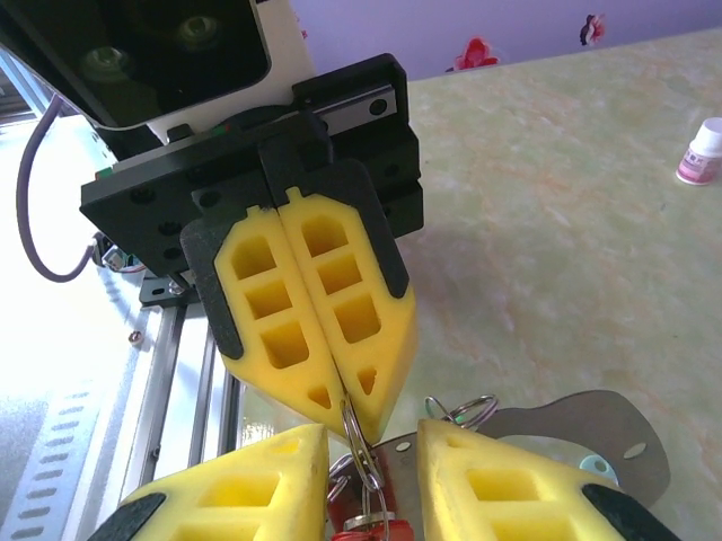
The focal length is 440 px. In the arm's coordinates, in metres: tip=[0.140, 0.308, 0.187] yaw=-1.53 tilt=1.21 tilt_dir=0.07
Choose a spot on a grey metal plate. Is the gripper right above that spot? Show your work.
Grey metal plate: pixel (575, 428)
Where the gripper would land: below the picture
Gap right in the picture: about 0.105 m
Gap up in the picture: about 0.070 m
Picture right, in the arm's axes = (cos(yaw), sin(yaw)) = (cos(-1.53), sin(-1.53)) = (0.041, -0.999)
Picture up, in the arm's axes = (-sin(yaw), cos(yaw)) = (0.999, 0.041)
Move = gap right * picture right + gap up * picture up = 0.105 * (0.041, -0.999) + 0.070 * (0.999, 0.041) = (0.074, -0.102) m
New position = tip + move = (0.140, 0.308) + (0.074, -0.102) = (0.214, 0.206) m
Length of the move = sqrt(0.074^2 + (-0.102)^2) = 0.126 m
Lined up (within 0.02 m)? 0.126 >= 0.02, so no
